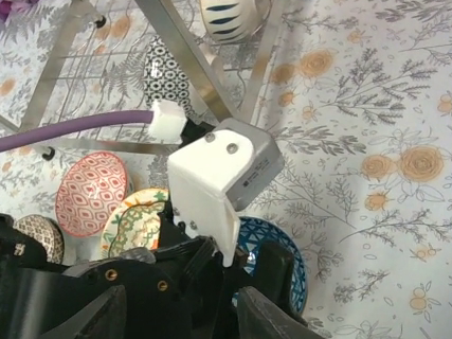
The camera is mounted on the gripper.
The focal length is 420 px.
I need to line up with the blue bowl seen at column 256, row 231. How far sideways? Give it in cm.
right 6.7
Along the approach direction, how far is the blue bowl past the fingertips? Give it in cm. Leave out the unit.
15.6
